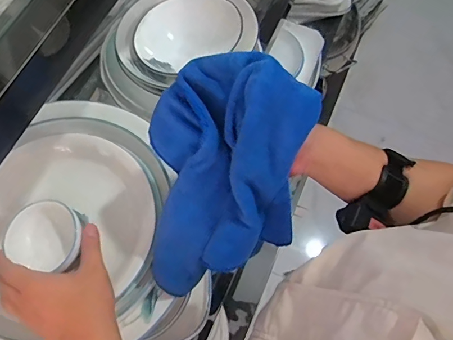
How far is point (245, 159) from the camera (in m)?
0.396
